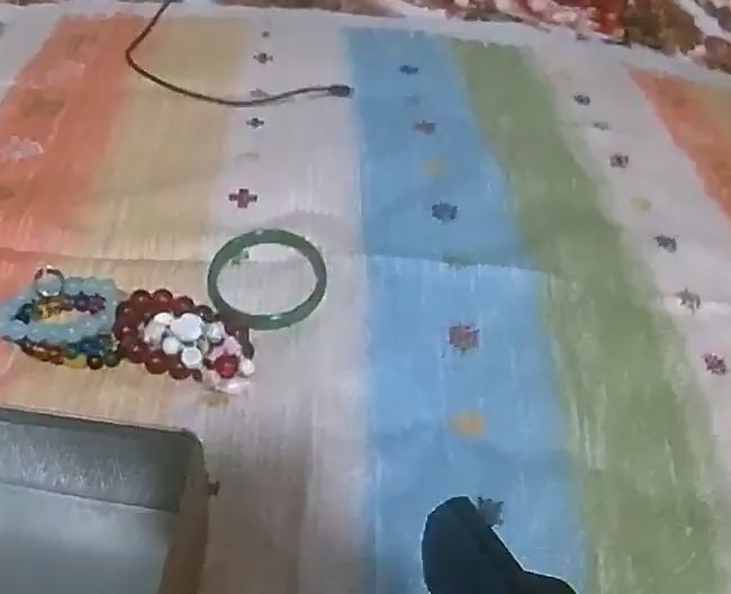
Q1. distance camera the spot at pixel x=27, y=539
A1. Roughly 27.3 cm.

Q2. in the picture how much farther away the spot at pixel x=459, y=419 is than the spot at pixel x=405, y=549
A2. Roughly 6.3 cm.

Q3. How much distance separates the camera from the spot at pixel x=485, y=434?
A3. Roughly 36.5 cm.

